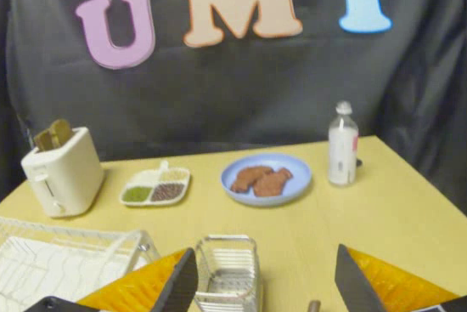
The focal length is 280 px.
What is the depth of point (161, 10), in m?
0.708
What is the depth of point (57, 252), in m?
0.405
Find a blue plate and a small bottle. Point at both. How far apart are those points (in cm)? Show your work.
Blue plate: at (279, 161), depth ≈ 67.9 cm
Small bottle: at (343, 127), depth ≈ 53.8 cm
Gap across the image ≈ 14.8 cm
Depth gap = 67.9 − 53.8 = 14.1 cm
Straight-line distance = √(gap across the image² + depth gap²) = √(14.8² + 14.1²) = 20.4 cm
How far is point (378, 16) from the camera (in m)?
0.740
